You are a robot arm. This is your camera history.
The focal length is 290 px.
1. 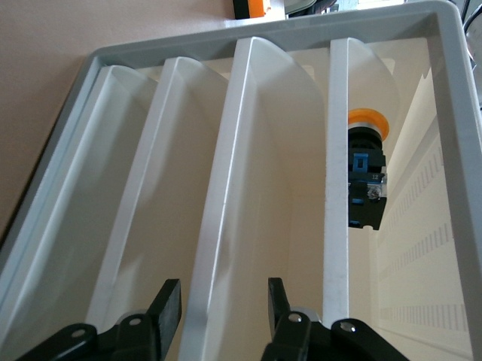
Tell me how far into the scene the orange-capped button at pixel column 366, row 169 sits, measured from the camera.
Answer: 17.1 cm
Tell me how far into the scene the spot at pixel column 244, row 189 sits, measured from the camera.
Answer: 21.0 cm
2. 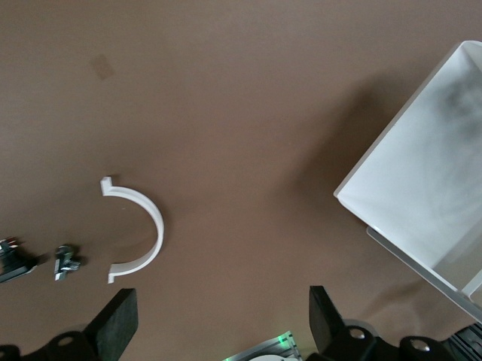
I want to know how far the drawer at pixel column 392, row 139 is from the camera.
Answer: 39.2 cm
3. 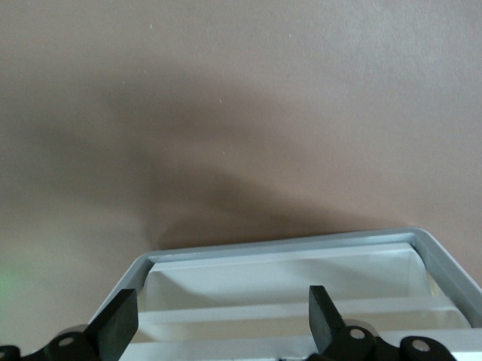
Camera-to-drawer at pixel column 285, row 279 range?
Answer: 27.0 cm
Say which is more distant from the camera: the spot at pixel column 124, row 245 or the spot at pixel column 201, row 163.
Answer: The spot at pixel column 124, row 245
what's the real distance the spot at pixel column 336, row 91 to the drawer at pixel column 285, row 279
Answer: 17.0 cm
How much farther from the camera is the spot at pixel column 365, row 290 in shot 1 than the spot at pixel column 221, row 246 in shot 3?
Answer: 14.6 cm
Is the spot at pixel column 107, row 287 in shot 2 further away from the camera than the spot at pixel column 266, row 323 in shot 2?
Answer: Nope
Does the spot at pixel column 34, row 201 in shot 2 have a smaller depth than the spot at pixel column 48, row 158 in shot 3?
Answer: Nope
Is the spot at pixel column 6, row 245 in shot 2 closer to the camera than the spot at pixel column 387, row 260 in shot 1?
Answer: Nope
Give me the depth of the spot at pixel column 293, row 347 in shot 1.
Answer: 9.0 cm
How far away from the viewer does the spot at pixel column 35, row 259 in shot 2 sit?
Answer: 49.3 cm
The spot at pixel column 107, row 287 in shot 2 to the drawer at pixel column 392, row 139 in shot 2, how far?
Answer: 53.8 cm
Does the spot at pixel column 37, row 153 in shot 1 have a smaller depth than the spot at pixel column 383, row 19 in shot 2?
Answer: Yep
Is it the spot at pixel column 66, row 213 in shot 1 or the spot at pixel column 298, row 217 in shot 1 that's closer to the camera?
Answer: The spot at pixel column 66, row 213 in shot 1
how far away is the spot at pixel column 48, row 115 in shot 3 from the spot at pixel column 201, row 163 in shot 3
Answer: 15.4 cm
